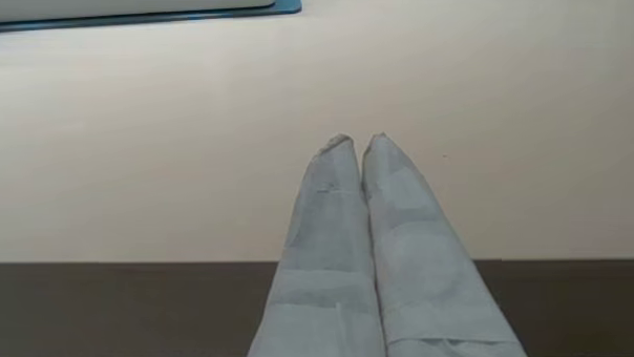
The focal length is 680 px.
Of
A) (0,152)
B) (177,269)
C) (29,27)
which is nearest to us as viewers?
(177,269)

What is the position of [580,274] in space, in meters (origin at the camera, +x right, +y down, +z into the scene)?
(0.142, 0.052, 0.371)

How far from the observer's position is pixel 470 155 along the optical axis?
0.43 metres

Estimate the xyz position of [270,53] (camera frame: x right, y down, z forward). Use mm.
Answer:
(-38, -98, 539)

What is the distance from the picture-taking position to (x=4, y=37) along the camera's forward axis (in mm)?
564

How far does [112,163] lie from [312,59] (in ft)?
0.60

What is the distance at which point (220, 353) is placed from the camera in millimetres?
416

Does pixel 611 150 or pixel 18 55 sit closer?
pixel 611 150

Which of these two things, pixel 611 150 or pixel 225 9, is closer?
pixel 611 150

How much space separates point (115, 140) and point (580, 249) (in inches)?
11.58

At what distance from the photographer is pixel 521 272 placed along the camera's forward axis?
36.9 cm

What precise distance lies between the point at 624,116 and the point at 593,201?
10.2cm

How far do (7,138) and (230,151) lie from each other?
0.15 m

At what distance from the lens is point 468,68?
1.707 ft

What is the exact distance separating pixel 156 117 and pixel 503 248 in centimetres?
24.7

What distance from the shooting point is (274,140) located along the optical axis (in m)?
0.45

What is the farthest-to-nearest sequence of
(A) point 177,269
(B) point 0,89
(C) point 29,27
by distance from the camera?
(C) point 29,27
(B) point 0,89
(A) point 177,269

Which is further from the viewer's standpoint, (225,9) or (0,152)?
(225,9)

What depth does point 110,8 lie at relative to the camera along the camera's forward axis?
577 millimetres

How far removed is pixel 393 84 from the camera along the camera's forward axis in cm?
50.2

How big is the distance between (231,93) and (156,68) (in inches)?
2.78

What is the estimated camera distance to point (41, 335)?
1.326ft

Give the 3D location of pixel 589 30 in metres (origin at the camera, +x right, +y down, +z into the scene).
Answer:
(0.222, -0.121, 0.568)
